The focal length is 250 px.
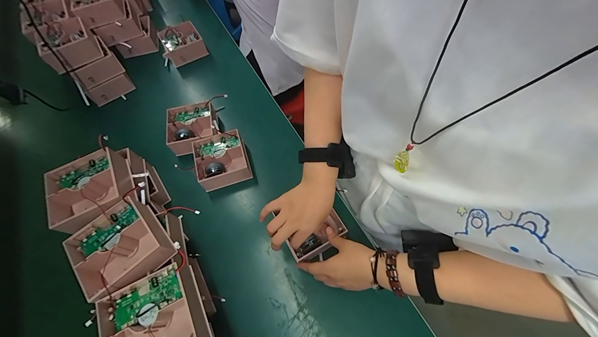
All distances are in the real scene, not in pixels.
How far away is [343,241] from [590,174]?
0.300 m

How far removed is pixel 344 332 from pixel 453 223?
0.273 meters

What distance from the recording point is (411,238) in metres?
0.364

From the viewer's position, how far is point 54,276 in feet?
1.593

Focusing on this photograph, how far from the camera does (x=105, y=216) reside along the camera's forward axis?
36.3 cm

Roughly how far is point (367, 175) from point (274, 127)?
1.825 feet

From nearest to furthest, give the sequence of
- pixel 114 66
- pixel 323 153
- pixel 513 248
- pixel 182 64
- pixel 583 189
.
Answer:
pixel 583 189 < pixel 513 248 < pixel 323 153 < pixel 114 66 < pixel 182 64

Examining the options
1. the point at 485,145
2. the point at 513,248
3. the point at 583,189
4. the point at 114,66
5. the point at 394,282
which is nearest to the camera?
the point at 583,189

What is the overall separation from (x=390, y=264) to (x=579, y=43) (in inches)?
10.79

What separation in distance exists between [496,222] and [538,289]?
0.092 meters

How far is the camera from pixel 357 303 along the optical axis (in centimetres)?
42.2

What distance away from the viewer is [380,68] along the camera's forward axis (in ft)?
0.708

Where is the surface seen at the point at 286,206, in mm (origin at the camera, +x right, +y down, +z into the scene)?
(-19, 59, 392)

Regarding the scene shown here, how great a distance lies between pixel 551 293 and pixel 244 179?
0.471 metres

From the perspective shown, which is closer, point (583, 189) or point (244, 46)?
point (583, 189)

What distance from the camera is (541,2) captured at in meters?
0.123

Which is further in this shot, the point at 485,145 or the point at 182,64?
the point at 182,64

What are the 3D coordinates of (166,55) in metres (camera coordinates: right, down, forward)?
(-0.369, -0.315, 0.701)

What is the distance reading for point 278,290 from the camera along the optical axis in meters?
0.443

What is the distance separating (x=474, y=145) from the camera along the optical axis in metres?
0.181

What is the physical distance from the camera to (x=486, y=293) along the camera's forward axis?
26.0 cm

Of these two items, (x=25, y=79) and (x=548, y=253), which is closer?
(x=548, y=253)

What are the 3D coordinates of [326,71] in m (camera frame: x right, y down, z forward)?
(0.037, -0.131, 0.340)
